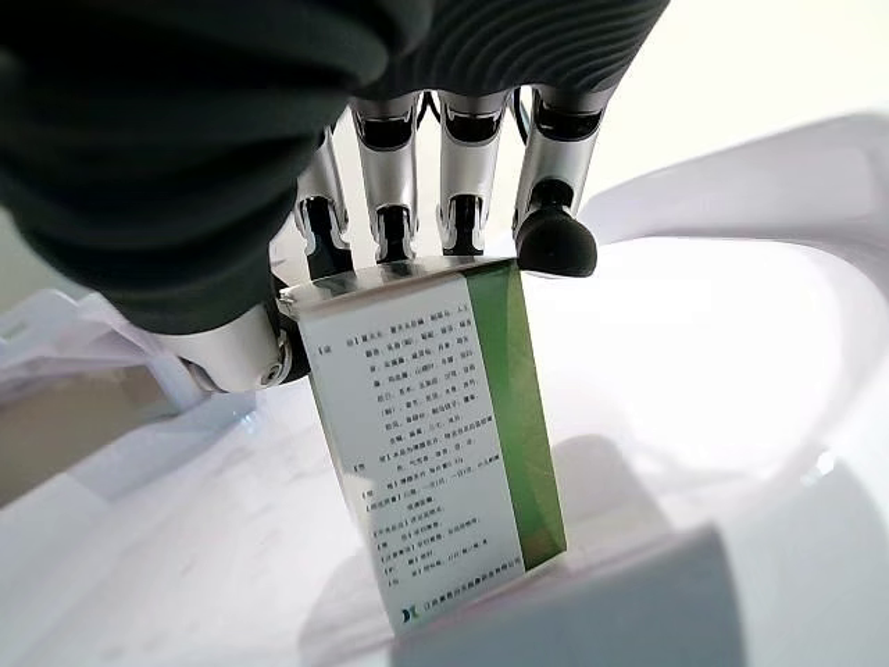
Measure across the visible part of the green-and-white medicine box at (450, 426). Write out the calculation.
Real size ≈ 4.0 cm
Edge pixels: (334, 465), (540, 397)
Size in the image = √((540 − 334)² + (465 − 397)²) = 217 px
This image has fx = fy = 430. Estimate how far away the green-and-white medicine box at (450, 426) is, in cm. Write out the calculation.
Depth = focal length × real size ÷ size in the image = 430 × 4.0 ÷ 217 = 7.9 cm
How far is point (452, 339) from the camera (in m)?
0.075
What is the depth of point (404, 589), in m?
0.079
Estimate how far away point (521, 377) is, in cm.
8.1
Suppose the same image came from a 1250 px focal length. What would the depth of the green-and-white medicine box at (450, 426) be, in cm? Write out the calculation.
Depth = focal length × real size ÷ size in the image = 1250 × 4.0 ÷ 217 = 23.0 cm
